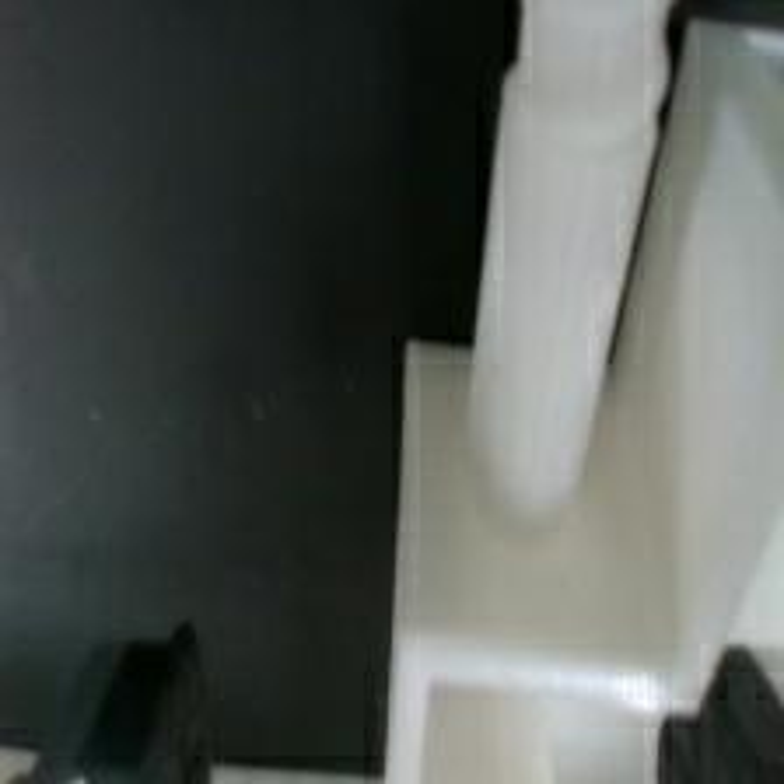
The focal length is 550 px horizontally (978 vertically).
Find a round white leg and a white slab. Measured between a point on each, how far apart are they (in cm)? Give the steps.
Round white leg: pixel (561, 281), depth ≈ 5.7 cm
White slab: pixel (603, 561), depth ≈ 6.9 cm
Gap in the image plane ≈ 2.0 cm
Depth gap = 6.9 - 5.7 = 1.2 cm
Distance = √(gap in the image plane² + depth gap²) = √(2.0² + 1.2²) = 2.3 cm
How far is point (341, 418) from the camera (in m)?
0.091
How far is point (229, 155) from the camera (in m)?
0.074
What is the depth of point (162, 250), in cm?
8.0
